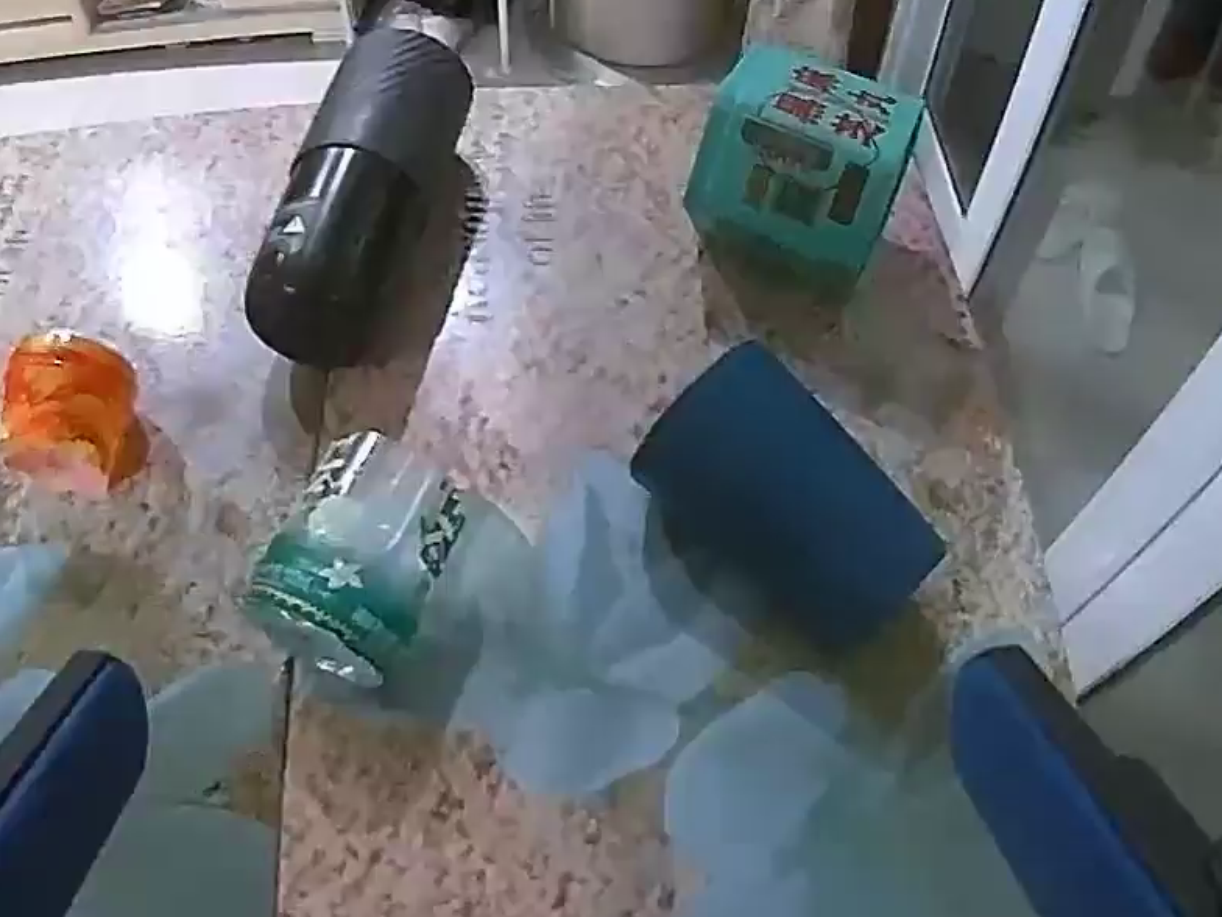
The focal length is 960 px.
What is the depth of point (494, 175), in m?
0.529
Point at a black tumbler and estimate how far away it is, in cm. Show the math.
Position in the image: (393, 106)
Edge pixels: (292, 168), (417, 222)
Apparent size = √((417 − 292)² + (222 − 168)²) = 136 px
Actual size ≈ 6.5 cm
Distance from the camera = focal length × actual size / apparent size = 960 × 6.5 / 136 = 45.9 cm
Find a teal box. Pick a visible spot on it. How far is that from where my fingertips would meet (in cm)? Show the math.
Where the fingertips would meet: at (562, 643), depth ≈ 12.9 cm
Teal box: at (800, 162), depth ≈ 41.2 cm
Ahead = object depth − fingertip depth = 41.2 − 12.9 = 28.3 cm
Right of the fingertips ≈ 10.9 cm
Down from the fingertips ≈ -13.3 cm
Distance = √(ahead² + right² + down²) = √(28.3² + 10.9² + (-13.3)²) = 33.1 cm
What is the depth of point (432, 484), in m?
0.355
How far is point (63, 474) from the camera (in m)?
0.395
